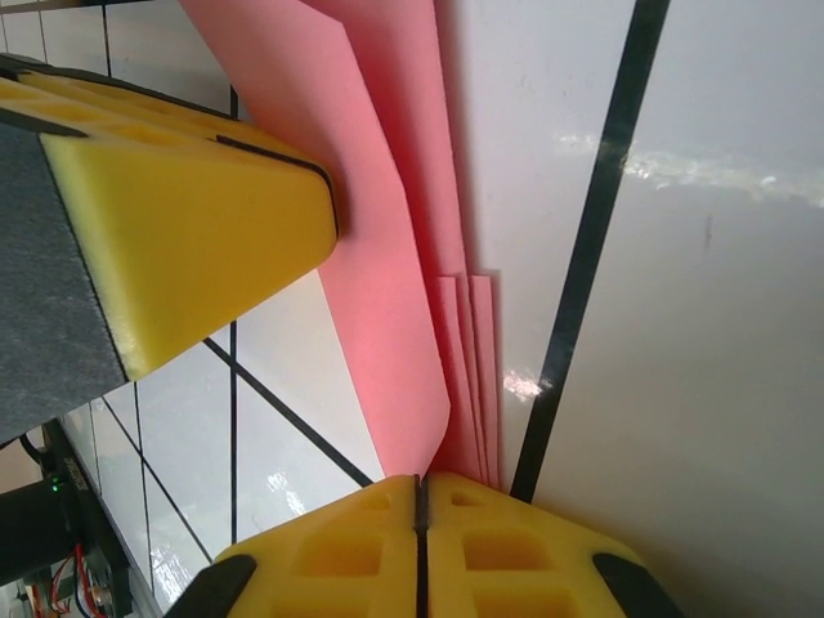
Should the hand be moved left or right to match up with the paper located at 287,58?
left
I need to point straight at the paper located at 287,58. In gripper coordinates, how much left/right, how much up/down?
left: 3 cm, then up: 7 cm
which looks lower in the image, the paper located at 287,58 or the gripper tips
the gripper tips
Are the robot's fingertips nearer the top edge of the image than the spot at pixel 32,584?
yes
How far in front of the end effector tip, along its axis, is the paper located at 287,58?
4 cm
